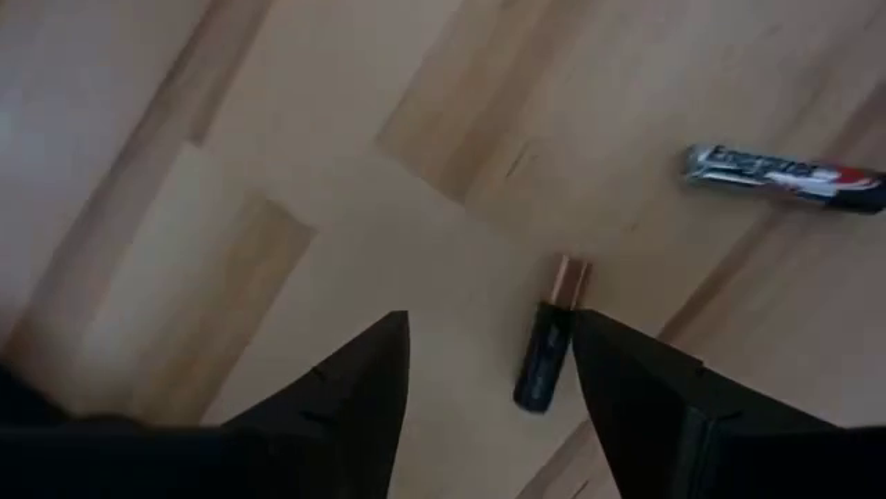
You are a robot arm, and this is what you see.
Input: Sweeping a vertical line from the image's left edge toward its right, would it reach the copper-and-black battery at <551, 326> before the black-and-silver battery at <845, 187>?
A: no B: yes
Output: B
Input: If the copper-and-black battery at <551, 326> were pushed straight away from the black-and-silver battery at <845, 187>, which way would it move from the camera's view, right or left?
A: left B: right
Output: A
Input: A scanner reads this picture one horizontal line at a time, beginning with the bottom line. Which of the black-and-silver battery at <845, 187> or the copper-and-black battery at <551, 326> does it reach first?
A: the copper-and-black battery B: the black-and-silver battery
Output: A
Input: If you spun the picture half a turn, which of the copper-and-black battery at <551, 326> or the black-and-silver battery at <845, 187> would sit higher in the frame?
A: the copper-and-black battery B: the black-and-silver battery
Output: A
